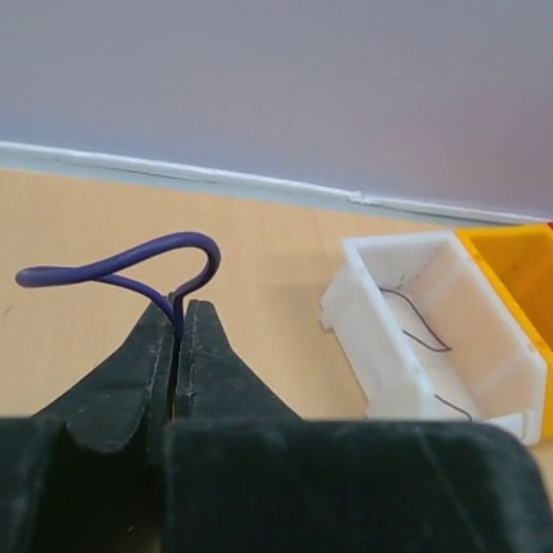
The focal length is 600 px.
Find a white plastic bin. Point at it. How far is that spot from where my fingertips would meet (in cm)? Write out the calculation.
Where the fingertips would meet: pixel (184, 310), depth ≈ 14.9 cm
White plastic bin: pixel (489, 375), depth ≈ 49.2 cm
Ahead = object depth - fingertip depth = 49.2 - 14.9 = 34.3 cm
Right of the fingertips ≈ 23.9 cm
Down from the fingertips ≈ 9.1 cm
Total distance = √(ahead² + right² + down²) = √(34.3² + 23.9² + 9.1²) = 42.8 cm
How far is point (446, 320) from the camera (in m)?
0.536
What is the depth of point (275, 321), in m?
0.518
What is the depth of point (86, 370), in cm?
44.2
